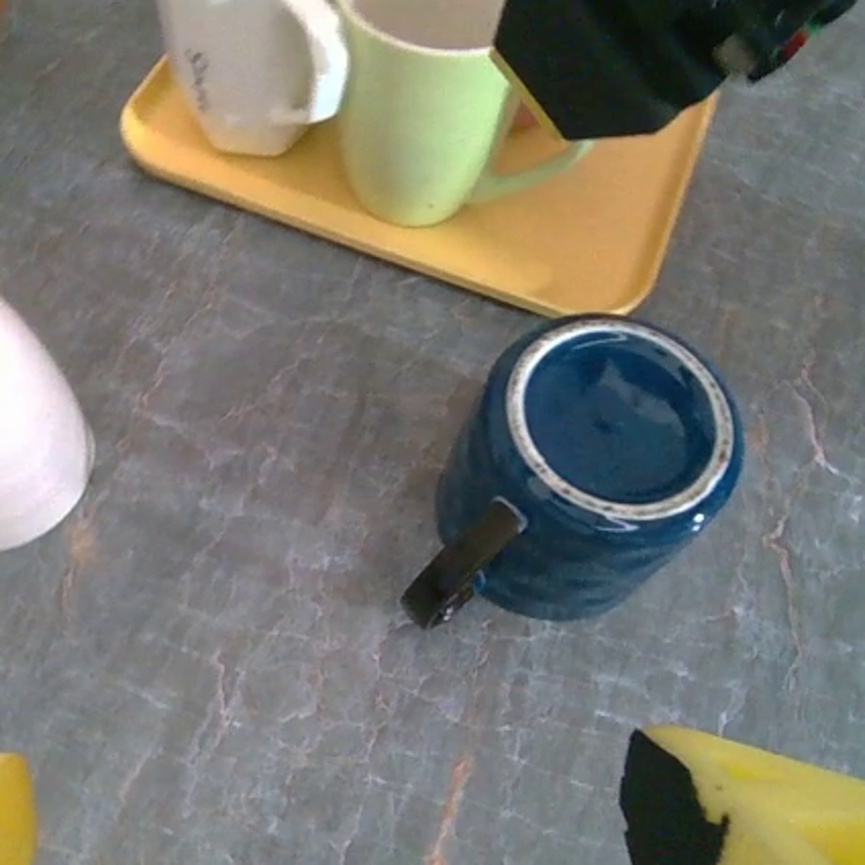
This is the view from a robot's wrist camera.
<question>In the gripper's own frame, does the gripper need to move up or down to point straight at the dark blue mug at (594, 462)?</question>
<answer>down</answer>
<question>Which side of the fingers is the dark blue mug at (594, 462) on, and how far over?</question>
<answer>right by 3.2 inches</answer>
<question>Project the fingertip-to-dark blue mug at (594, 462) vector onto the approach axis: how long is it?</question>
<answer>6.0 inches</answer>
